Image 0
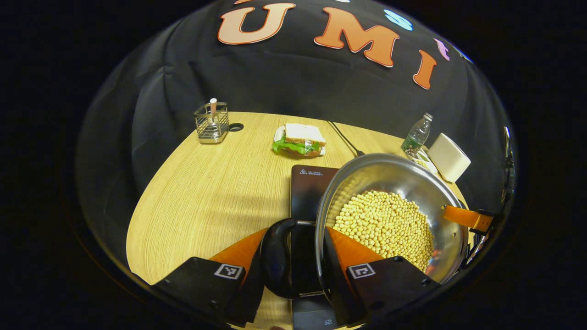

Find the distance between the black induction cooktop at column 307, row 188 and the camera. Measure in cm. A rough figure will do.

From the lens, the black induction cooktop at column 307, row 188 is about 20 centimeters away.

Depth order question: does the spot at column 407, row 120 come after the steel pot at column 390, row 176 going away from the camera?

Yes

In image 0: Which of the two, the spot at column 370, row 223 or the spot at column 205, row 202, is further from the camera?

Of the two, the spot at column 370, row 223 and the spot at column 205, row 202, the farther is the spot at column 205, row 202.

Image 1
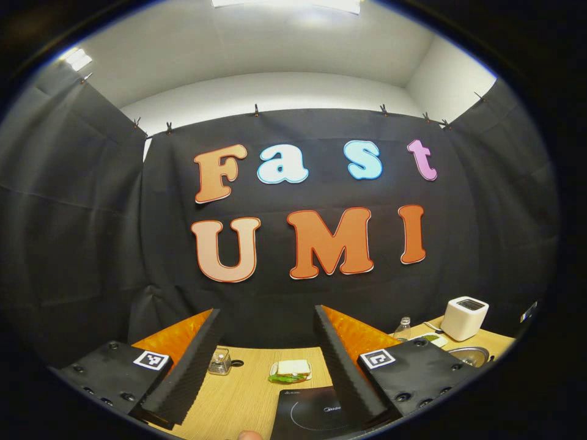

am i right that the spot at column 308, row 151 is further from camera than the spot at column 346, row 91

No

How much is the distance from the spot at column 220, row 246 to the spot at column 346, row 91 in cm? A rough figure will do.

The spot at column 220, row 246 and the spot at column 346, row 91 sit about 209 centimeters from each other.

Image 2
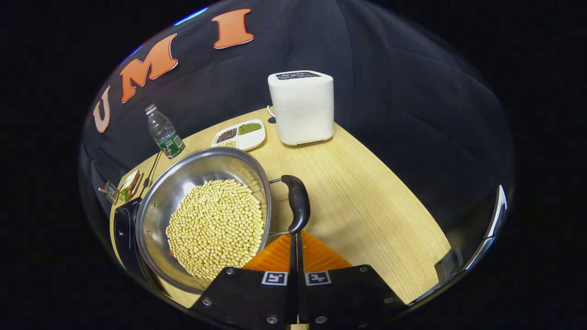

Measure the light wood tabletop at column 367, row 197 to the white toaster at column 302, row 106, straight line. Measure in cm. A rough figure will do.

Going straight from the light wood tabletop at column 367, row 197 to the white toaster at column 302, row 106 covers 19 centimeters.

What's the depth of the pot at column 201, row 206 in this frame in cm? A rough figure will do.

The estimated depth of the pot at column 201, row 206 from the camera is 21 centimeters.

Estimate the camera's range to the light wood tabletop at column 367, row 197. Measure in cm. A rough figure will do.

The distance from the camera to the light wood tabletop at column 367, row 197 comes out to 19 centimeters.

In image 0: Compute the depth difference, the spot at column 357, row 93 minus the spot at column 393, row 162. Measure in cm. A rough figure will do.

Behind the spot at column 393, row 162, at a greater camera distance, sits the spot at column 357, row 93, by 28 centimeters.

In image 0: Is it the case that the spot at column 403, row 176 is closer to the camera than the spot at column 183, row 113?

Yes

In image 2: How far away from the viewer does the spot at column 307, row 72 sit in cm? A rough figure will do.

The distance from the camera to the spot at column 307, row 72 is 26 centimeters.

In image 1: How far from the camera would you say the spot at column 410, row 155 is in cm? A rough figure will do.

In camera coordinates, the spot at column 410, row 155 has a depth of 86 centimeters.

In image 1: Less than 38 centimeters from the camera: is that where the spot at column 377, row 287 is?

No

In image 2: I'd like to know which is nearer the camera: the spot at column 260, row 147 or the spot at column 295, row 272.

Between the spot at column 260, row 147 and the spot at column 295, row 272, the one that comes first in depth is the spot at column 295, row 272.

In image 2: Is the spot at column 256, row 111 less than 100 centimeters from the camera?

Yes

